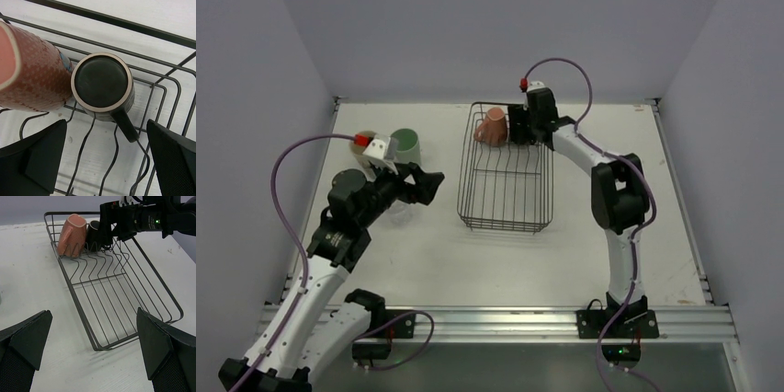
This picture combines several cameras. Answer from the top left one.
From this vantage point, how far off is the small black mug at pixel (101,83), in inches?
5.2 inches
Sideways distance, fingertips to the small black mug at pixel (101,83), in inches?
0.1 inches left
